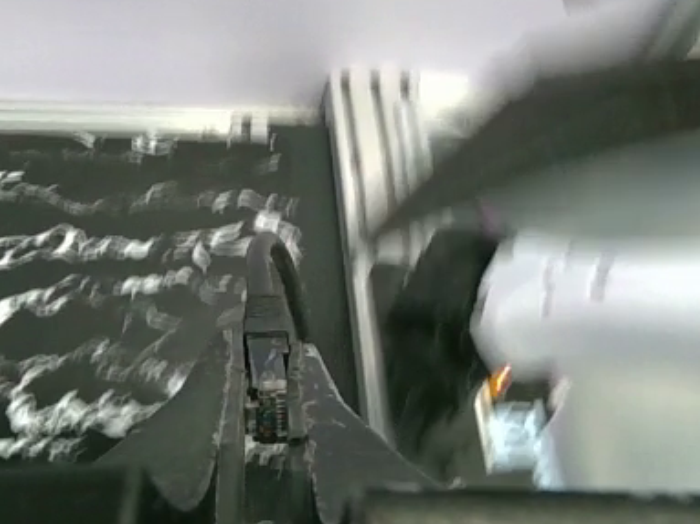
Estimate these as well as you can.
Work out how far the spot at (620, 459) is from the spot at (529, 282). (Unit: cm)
The direct distance between the spot at (620, 459) and the spot at (529, 282) works out to 23.0 cm.
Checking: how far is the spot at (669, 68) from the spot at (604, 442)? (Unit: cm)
The Euclidean distance from the spot at (669, 68) to the spot at (604, 442) measures 47.3 cm.
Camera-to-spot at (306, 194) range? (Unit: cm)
The distance from the camera to the spot at (306, 194) comes out to 62.6 cm.
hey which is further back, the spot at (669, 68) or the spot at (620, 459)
In this photo, of the spot at (669, 68) and the spot at (620, 459), the more distant one is the spot at (620, 459).
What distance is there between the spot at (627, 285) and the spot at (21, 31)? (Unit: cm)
The Euclidean distance from the spot at (627, 285) to the spot at (21, 31) measures 52.0 cm.
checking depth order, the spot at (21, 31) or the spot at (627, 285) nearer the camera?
From the camera's viewpoint, the closer of the spot at (21, 31) and the spot at (627, 285) is the spot at (627, 285).
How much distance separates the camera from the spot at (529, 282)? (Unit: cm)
The spot at (529, 282) lies at roughly 40.3 cm from the camera.
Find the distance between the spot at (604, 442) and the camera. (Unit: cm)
From the viewpoint of this photo, the spot at (604, 442) is 55.8 cm away.
